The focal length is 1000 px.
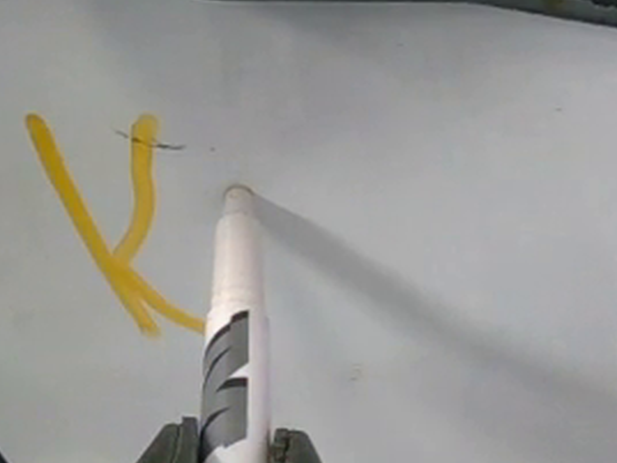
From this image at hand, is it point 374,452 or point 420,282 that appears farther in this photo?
point 374,452

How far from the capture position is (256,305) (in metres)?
0.156

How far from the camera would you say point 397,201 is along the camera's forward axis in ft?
0.583

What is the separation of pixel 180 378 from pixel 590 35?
106 mm

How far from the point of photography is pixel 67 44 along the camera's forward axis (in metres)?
0.161

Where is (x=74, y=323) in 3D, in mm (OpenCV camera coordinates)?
(-47, 19, 200)

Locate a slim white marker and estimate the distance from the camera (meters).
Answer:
[226, 362], 0.144 meters

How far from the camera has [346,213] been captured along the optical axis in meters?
0.179

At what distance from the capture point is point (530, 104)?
0.541 ft

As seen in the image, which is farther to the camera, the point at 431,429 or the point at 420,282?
the point at 431,429

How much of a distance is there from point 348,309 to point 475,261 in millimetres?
27

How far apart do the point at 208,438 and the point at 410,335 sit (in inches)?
3.07

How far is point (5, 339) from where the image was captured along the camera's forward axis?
203mm

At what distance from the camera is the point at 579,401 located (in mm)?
215

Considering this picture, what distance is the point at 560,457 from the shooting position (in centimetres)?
22.6

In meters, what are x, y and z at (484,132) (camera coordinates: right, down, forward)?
(0.029, -0.016, 0.168)

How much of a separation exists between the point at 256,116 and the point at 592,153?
56mm

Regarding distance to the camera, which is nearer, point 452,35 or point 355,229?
point 452,35
